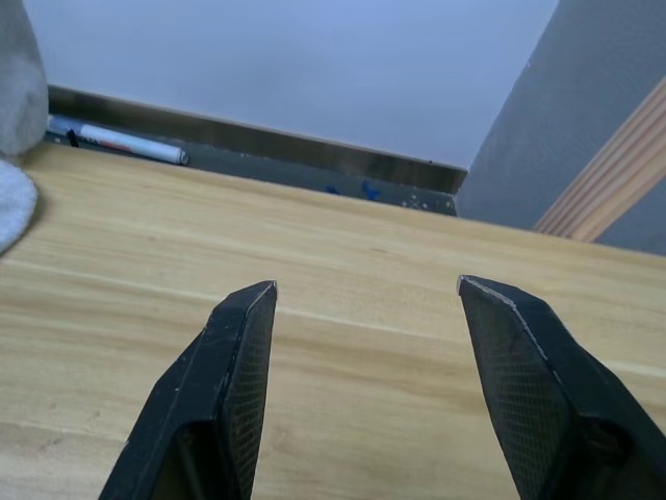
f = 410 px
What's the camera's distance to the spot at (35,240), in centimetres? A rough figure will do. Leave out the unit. 25
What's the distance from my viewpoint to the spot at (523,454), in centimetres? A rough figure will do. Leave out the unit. 7
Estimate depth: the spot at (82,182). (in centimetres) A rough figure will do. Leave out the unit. 28
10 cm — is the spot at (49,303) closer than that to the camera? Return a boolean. false
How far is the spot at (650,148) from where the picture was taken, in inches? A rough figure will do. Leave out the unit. 10
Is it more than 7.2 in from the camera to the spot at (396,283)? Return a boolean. true
